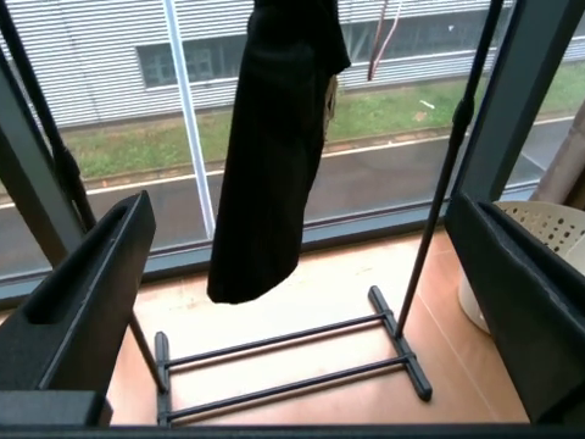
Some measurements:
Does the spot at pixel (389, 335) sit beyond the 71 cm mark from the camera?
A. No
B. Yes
B
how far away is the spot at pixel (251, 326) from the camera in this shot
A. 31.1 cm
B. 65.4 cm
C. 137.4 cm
C
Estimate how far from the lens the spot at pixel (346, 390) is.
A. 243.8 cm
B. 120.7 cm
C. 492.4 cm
B
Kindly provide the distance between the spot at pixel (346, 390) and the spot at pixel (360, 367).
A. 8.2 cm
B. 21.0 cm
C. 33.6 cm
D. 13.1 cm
A
